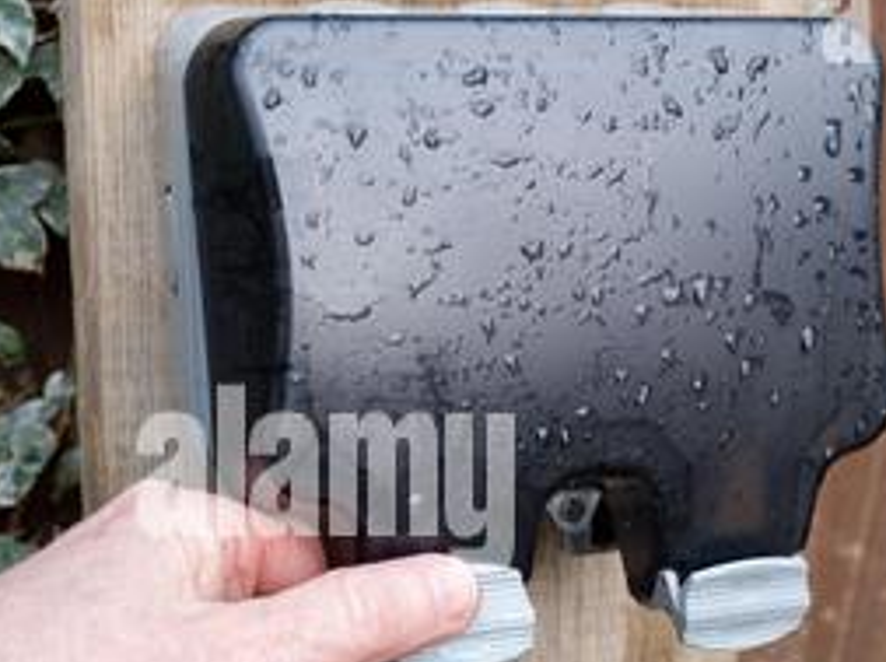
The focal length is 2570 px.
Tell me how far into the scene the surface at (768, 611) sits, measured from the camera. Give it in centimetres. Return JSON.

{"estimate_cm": 63.6}

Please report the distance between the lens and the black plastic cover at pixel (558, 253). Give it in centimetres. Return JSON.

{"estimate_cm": 60.2}

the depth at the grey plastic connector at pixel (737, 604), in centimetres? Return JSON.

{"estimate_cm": 63.3}

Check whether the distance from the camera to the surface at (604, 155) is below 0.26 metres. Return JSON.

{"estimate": false}

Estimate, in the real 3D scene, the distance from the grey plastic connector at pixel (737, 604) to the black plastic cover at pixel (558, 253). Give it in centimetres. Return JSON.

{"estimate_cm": 10.0}

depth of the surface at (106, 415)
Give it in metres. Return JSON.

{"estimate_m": 0.675}

